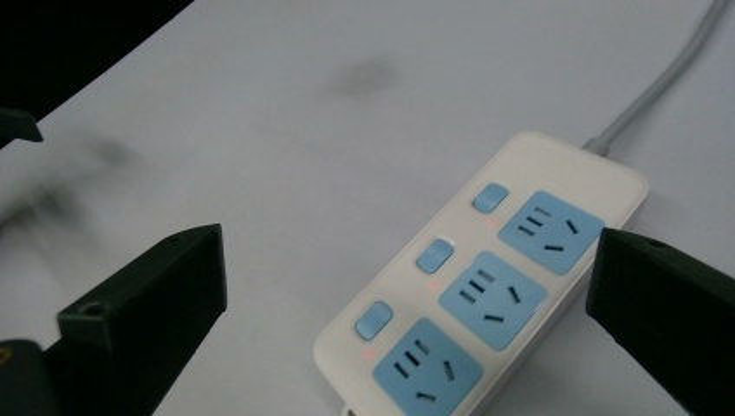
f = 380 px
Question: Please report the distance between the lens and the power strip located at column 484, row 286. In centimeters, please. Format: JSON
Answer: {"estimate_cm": 16.4}

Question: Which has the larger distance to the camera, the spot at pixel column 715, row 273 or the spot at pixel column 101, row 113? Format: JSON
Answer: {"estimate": "spot at pixel column 101, row 113"}

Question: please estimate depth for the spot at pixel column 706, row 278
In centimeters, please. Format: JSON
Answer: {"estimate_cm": 6.7}

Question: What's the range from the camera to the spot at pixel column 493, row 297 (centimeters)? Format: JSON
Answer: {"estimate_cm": 16.0}

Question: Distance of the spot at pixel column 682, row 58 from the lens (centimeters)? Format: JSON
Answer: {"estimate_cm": 22.9}

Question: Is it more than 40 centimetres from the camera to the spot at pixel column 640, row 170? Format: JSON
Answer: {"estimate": false}

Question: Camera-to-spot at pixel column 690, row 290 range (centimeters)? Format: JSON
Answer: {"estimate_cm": 6.6}

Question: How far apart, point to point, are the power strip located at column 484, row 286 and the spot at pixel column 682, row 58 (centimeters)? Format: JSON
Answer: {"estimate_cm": 20.1}

